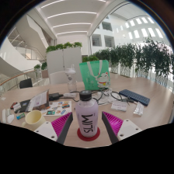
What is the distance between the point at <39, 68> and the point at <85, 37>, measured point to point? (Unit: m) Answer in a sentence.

I'd say 6.40 metres.

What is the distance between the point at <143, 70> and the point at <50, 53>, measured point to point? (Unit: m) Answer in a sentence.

I'd say 3.93 metres.

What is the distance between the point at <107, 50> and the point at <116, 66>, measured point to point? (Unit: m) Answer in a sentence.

I'd say 1.33 metres.

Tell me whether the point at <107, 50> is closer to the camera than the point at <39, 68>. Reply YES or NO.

NO

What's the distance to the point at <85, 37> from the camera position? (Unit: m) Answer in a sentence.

It's 6.35 metres away.

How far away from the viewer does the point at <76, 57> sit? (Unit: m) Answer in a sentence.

It's about 2.71 metres away.

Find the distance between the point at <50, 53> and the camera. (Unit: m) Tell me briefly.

Close to 2.40 metres.

